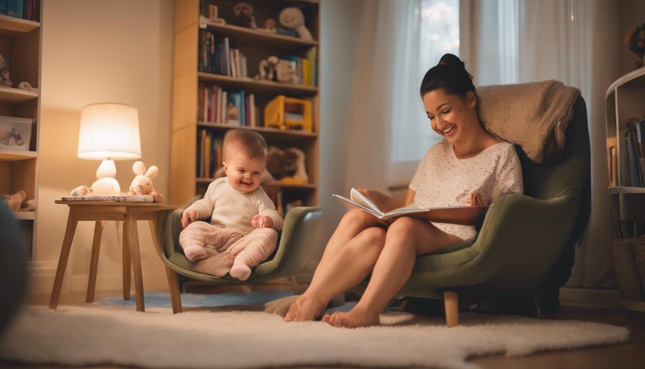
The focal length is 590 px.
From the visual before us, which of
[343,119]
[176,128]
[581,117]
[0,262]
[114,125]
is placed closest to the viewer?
[0,262]

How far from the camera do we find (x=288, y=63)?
381 centimetres

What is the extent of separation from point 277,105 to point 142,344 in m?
2.52

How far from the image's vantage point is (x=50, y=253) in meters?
3.30

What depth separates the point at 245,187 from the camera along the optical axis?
242 cm

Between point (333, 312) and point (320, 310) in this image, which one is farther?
point (333, 312)

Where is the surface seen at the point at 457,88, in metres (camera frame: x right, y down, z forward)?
(0.49, -0.35, 2.12)

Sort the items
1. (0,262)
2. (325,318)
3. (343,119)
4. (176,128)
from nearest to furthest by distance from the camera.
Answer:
(0,262) → (325,318) → (176,128) → (343,119)

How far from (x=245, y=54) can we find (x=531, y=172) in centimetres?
233

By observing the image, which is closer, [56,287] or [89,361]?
[89,361]

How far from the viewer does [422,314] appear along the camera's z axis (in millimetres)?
2236

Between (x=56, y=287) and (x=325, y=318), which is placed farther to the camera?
(x=56, y=287)

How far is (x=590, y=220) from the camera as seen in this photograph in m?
2.80

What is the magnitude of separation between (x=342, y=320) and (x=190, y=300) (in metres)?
1.30

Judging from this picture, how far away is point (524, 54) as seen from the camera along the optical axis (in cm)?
305

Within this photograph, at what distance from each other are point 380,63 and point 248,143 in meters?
1.82

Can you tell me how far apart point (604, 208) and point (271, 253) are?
1.63 metres

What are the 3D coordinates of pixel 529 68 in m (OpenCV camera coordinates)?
(1.07, -0.60, 3.02)

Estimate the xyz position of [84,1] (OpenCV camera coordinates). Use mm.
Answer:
(-1402, -1078, 3455)

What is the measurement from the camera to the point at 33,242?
2859 millimetres

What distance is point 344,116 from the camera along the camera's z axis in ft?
14.4

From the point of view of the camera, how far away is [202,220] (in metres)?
2.43

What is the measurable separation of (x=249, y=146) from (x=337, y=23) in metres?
2.32
